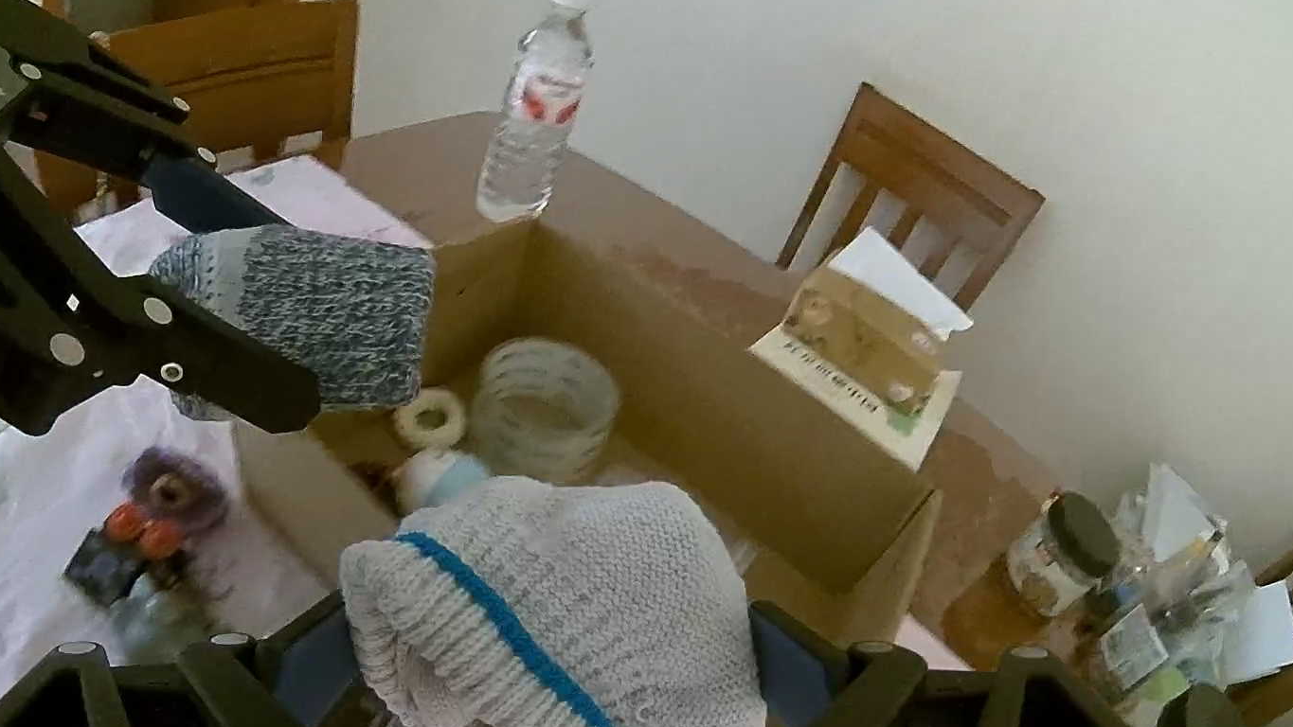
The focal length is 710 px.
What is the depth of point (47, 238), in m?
0.095
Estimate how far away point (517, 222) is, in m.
0.401
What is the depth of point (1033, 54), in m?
0.849
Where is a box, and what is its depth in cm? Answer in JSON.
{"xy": [840, 315], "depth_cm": 52.0}
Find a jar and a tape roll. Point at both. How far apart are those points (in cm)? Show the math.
Jar: pixel (1071, 546), depth ~ 39.5 cm
Tape roll: pixel (435, 422), depth ~ 41.5 cm
Gap in the image plane ~ 44.2 cm
Depth gap = 41.5 - 39.5 = 2.0 cm
Straight-line distance = sqrt(gap in the image plane**2 + depth gap**2) = sqrt(44.2**2 + 2.0**2) = 44.2 cm
